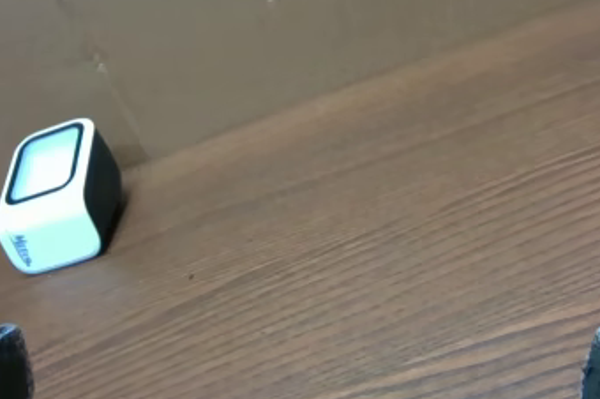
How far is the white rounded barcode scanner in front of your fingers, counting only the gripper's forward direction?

Around 356 millimetres

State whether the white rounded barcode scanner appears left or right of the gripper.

Left

